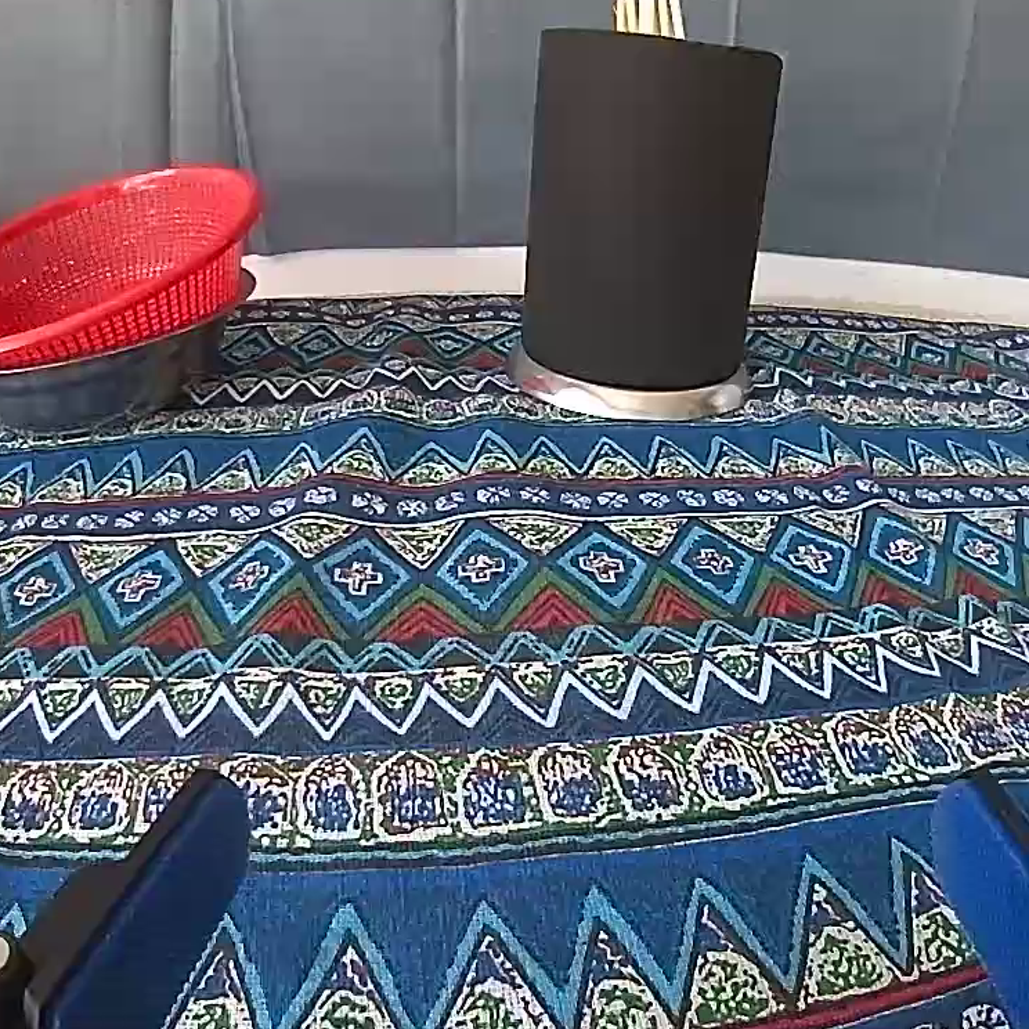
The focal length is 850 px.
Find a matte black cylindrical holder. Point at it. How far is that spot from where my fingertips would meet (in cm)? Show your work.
Where the fingertips would meet: pixel (585, 761), depth ≈ 13.1 cm
Matte black cylindrical holder: pixel (654, 133), depth ≈ 31.1 cm
Forward = object depth − fingertip depth = 31.1 − 13.1 = 18.0 cm
Right of the fingertips ≈ 2.7 cm
Down from the fingertips ≈ -19.6 cm
Distance = √(forward² + right² + down²) = √(18.0² + 2.7² + (-19.6)²) = 26.7 cm
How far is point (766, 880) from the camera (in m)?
0.170
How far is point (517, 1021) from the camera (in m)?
0.137
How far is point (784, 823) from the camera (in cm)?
18.4
